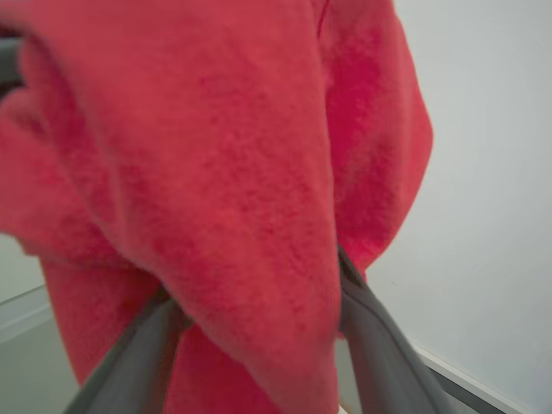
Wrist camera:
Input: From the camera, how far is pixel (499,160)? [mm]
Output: roughly 403 mm
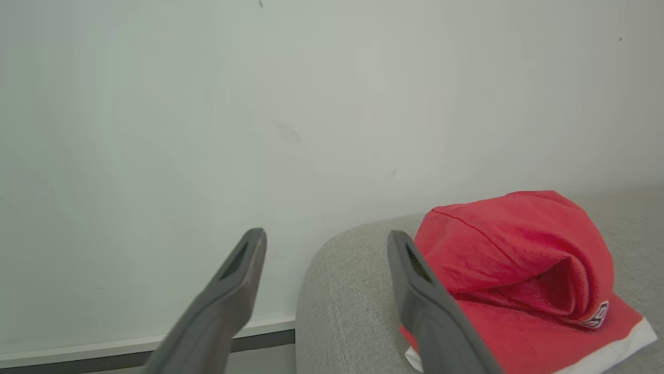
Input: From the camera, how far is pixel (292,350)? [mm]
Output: roughly 593 mm
